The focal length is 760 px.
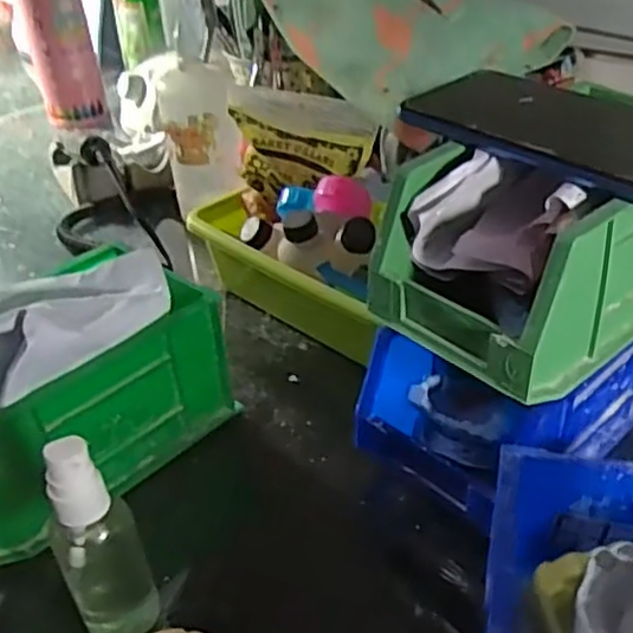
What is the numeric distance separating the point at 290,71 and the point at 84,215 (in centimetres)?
21.7

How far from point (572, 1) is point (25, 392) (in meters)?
0.47

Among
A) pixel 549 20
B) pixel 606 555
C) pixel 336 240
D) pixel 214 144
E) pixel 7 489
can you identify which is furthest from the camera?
pixel 214 144

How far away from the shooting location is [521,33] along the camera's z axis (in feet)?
1.83

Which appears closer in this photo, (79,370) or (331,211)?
(79,370)

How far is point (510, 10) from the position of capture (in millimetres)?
559

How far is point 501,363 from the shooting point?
318 millimetres

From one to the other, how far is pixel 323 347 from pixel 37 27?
0.50 m

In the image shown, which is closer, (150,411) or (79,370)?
(79,370)

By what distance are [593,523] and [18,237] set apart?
54.2 cm

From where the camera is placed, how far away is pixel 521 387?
31.2 cm

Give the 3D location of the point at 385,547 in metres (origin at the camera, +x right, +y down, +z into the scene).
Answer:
(0.036, 0.122, 0.391)

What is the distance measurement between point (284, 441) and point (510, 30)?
342 mm

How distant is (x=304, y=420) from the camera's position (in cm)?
46.4

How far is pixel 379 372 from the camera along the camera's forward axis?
0.39 meters

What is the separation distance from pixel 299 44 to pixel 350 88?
6.3 cm

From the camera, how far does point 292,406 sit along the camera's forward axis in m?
0.47

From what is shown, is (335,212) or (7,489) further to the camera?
(335,212)

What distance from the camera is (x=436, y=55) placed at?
545mm

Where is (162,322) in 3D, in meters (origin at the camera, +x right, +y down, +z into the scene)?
(-0.080, 0.004, 0.407)

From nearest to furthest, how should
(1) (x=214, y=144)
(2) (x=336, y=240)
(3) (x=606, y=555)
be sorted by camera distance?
(3) (x=606, y=555), (2) (x=336, y=240), (1) (x=214, y=144)

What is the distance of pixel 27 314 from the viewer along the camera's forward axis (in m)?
0.35

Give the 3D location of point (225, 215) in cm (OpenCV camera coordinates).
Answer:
(-6.5, -7.2, 56.4)
